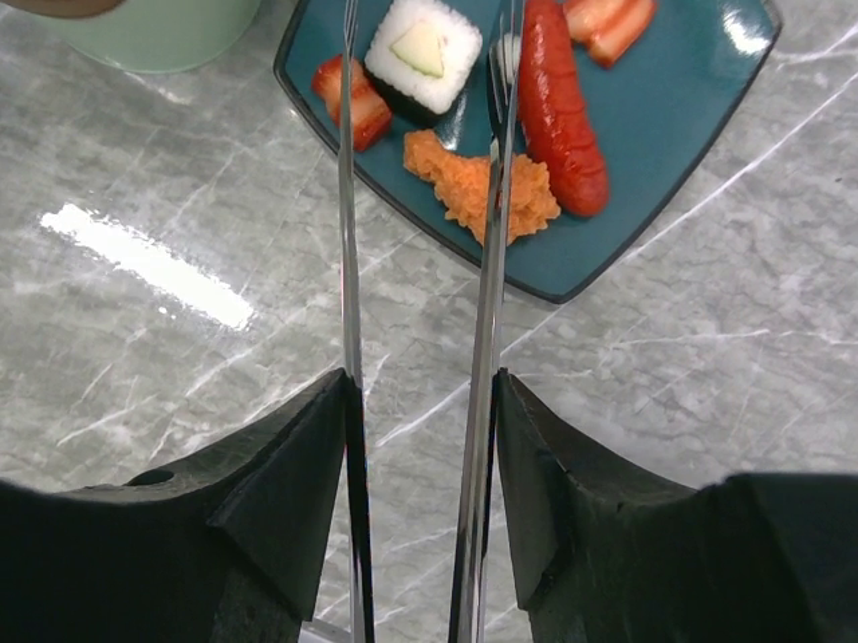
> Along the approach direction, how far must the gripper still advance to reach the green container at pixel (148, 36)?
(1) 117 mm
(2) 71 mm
(1)
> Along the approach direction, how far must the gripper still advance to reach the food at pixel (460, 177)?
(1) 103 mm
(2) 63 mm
(1)
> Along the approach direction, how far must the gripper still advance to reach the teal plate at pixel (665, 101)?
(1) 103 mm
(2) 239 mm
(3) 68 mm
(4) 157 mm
(4)
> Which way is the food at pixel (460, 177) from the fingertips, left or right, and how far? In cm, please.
1.3 cm right
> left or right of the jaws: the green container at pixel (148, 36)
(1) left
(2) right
(1)
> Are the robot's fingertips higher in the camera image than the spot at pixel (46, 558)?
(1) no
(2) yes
(2)
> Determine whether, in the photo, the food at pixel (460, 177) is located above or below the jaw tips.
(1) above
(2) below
(1)
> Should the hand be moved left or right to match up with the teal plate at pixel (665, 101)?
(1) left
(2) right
(2)
